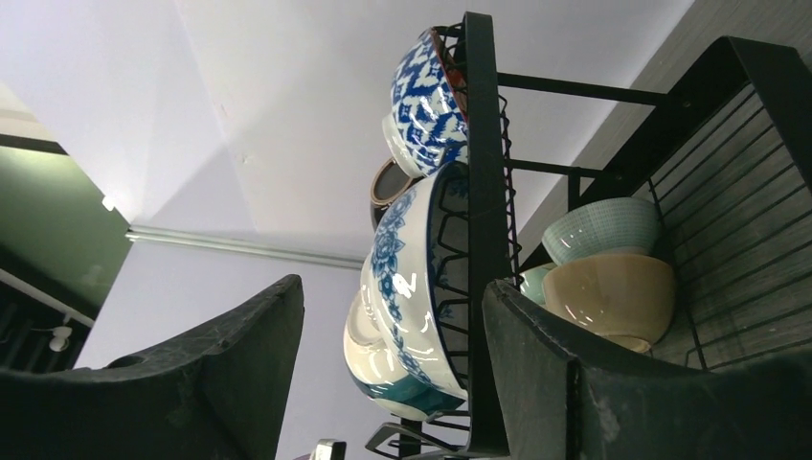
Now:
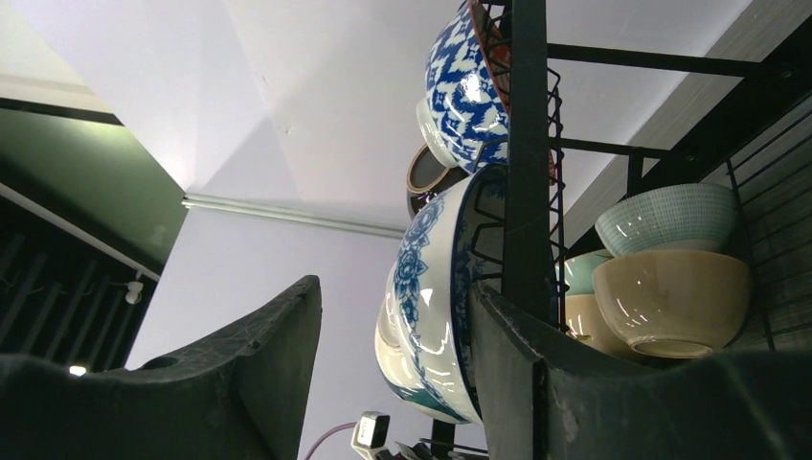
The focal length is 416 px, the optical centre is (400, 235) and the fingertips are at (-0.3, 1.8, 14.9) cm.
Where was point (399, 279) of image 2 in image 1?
[377, 259]
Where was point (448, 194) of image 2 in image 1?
[418, 185]
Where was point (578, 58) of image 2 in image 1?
[523, 86]
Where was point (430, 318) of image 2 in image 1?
[411, 295]
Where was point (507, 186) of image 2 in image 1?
[468, 183]
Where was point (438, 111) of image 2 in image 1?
[403, 122]
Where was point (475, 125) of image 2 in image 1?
[437, 134]
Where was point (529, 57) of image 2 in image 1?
[482, 76]
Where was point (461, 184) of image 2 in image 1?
[428, 178]
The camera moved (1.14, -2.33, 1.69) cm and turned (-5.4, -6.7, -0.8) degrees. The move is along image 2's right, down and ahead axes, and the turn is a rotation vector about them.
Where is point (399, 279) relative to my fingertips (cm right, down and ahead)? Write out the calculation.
In image 1: (377, 259)
Lens distortion: small
Without the rotation = (377, 259) rotated by (5.4, 6.7, 0.8) degrees = (426, 220)
Disparity in y = 220 - 279 = -59 px
Pixels from centre = 220 - 235 = -15 px
Depth = (focal length * move down - pixels from centre * move ahead) / disparity = (416 * (-2.33) - (-15) * 1.69) / (-59) = (-969.28 - (-25.35)) / (-59) = -943.93 / (-59) = 16.0 cm
Right of the camera = (x - centre x) * depth / focal length = (399 - 400) * 16.0 / 416 = 0.0 cm
Down from the camera = (y - centre y) * depth / focal length = (279 - 235) * 16.0 / 416 = 1.7 cm
From the fingertips = (right, down, depth) - fingertips = (0.0, 1.7, 16.0) - (-0.3, 1.8, 14.9) = (0.3, -0.1, 1.1) cm
Between the fingers? maybe
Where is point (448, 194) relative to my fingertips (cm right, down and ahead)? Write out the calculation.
In image 1: (418, 185)
Lens distortion: small
Without the rotation = (418, 185) rotated by (5.4, 6.7, 0.8) degrees = (469, 144)
Disparity in y = 144 - 194 = -50 px
Pixels from centre = 144 - 235 = -91 px
Depth = (focal length * move down - pixels from centre * move ahead) / disparity = (416 * (-2.33) - (-91) * 1.69) / (-50) = (-969.28 - (-153.79)) / (-50) = -815.49 / (-50) = 16.3 cm
Right of the camera = (x - centre x) * depth / focal length = (448 - 400) * 16.3 / 416 = 1.9 cm
Down from the camera = (y - centre y) * depth / focal length = (194 - 235) * 16.3 / 416 = -1.6 cm
From the fingertips = (right, down, depth) - fingertips = (1.9, -1.6, 16.3) - (-0.3, 1.8, 14.9) = (2.2, -3.4, 1.4) cm
Between the fingers? no
